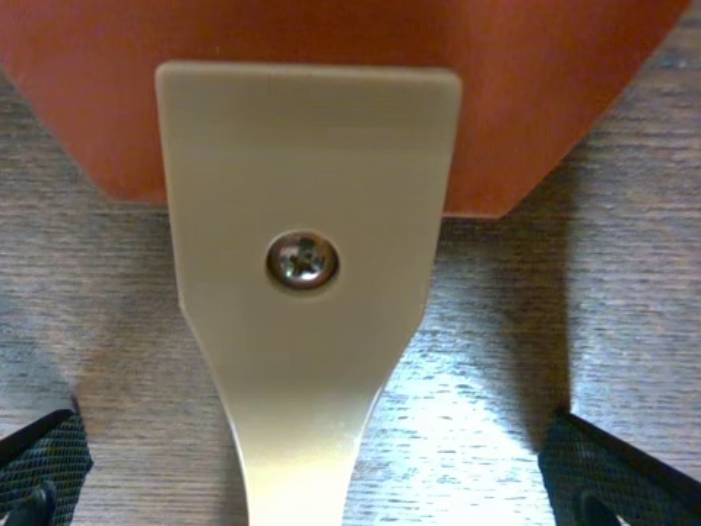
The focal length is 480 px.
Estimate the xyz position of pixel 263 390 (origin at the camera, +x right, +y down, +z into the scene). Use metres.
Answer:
(-0.013, 0.019, 0.071)

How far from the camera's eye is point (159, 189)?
0.06 m

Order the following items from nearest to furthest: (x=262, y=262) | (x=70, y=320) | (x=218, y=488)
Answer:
(x=262, y=262)
(x=70, y=320)
(x=218, y=488)

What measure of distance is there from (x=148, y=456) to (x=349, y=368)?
59mm

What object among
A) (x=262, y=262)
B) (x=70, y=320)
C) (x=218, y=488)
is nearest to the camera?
(x=262, y=262)

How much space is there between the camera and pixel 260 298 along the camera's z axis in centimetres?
6.3

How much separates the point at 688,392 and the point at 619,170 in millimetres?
50

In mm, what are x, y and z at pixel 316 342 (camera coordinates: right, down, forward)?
(-5, 11, 67)

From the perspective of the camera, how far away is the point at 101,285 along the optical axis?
0.08 m

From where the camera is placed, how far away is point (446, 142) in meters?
0.06

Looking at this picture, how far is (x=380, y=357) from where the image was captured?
6.9 centimetres

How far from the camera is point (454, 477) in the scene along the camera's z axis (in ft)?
0.34

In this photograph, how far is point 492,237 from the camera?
8.0cm

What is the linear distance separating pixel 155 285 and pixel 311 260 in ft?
0.12

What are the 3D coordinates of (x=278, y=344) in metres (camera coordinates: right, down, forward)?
(-0.010, 0.011, 0.067)

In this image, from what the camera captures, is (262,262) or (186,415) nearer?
(262,262)

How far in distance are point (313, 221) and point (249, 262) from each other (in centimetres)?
1.0

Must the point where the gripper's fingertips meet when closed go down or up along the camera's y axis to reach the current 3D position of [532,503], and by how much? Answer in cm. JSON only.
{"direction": "down", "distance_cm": 1.9}

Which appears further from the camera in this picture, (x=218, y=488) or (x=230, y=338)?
(x=218, y=488)

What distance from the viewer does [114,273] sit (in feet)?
0.26

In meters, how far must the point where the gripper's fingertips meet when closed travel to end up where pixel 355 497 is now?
0.02

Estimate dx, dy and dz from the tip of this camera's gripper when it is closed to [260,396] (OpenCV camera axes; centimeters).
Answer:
(-0.5, -1.4, -2.3)

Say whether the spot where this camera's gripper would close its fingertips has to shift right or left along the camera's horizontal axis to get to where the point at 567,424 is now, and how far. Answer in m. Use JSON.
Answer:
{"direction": "right", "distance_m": 0.048}

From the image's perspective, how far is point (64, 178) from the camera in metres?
0.07

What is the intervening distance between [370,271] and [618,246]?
0.05 m

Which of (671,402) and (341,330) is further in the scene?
(671,402)
